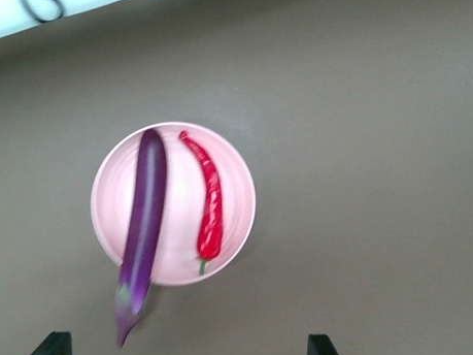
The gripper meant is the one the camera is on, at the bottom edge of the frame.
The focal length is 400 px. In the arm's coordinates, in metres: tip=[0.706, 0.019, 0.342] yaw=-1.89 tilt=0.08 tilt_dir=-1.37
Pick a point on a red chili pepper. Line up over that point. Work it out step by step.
Red chili pepper: at (209, 240)
Going straight down, the gripper lands at: (190, 227)
Gap right in the picture ~ 0.023 m
Gap up in the picture ~ -0.017 m
Picture right, in the arm's axes = (cos(yaw), sin(yaw)) = (cos(-1.89), sin(-1.89)) = (-0.314, -0.949)
Picture up, in the arm's axes = (-sin(yaw), cos(yaw)) = (0.949, -0.314)
Move = gap right * picture right + gap up * picture up = 0.023 * (-0.314, -0.949) + (-0.017) * (0.949, -0.314) = (-0.023, -0.016) m
New position = tip + move = (0.706, 0.019) + (-0.023, -0.016) = (0.683, 0.003) m
Length of the move = sqrt((-0.023)**2 + (-0.016)**2) = 0.028 m
Lined up before moving (within 0.02 m)? 0.028 >= 0.02, so no
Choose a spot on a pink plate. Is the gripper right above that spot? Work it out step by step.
Pink plate: at (177, 261)
Going straight down, the gripper lands at: (190, 227)
Gap right in the picture ~ -0.017 m
Gap up in the picture ~ -0.042 m
Picture right, in the arm's axes = (cos(yaw), sin(yaw)) = (cos(-1.89), sin(-1.89)) = (-0.314, -0.949)
Picture up, in the arm's axes = (-sin(yaw), cos(yaw)) = (0.949, -0.314)
Move = gap right * picture right + gap up * picture up = -0.017 * (-0.314, -0.949) + (-0.042) * (0.949, -0.314) = (-0.035, 0.029) m
New position = tip + move = (0.706, 0.019) + (-0.035, 0.029) = (0.671, 0.048) m
Length of the move = sqrt((-0.035)**2 + 0.029**2) = 0.045 m
Lined up (within 0.02 m)? 0.045 >= 0.02, so no
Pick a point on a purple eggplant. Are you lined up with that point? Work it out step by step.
Purple eggplant: at (134, 284)
Going straight down, the gripper lands at: (190, 227)
Gap right in the picture ~ -0.065 m
Gap up in the picture ~ -0.057 m
Picture right, in the arm's axes = (cos(yaw), sin(yaw)) = (cos(-1.89), sin(-1.89)) = (-0.314, -0.949)
Picture up, in the arm's axes = (-sin(yaw), cos(yaw)) = (0.949, -0.314)
Move = gap right * picture right + gap up * picture up = -0.065 * (-0.314, -0.949) + (-0.057) * (0.949, -0.314) = (-0.034, 0.080) m
New position = tip + move = (0.706, 0.019) + (-0.034, 0.080) = (0.672, 0.099) m
Length of the move = sqrt((-0.034)**2 + 0.080**2) = 0.087 m
Lined up (within 0.02 m)? 0.087 >= 0.02, so no
